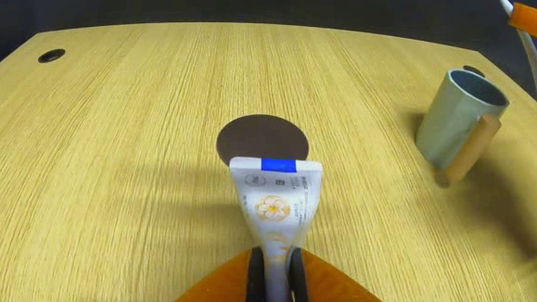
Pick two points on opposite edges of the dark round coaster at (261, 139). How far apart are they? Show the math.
Physical size ~ 8.8 cm
Edges: (216, 140), (304, 135)
Size in the image = sqrt((304 - 216)**2 + (140 - 135)**2) = 88 px
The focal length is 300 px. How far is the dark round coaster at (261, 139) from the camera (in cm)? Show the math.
Depth = focal length * physical size / size in the image = 300 * 8.8 / 88 = 30.0 cm
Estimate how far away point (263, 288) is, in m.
0.11
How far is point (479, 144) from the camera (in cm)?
21.3
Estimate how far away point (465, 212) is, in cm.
23.5
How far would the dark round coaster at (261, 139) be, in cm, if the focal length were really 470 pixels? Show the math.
Depth = focal length * physical size / size in the image = 470 * 8.8 / 88 = 47.0 cm
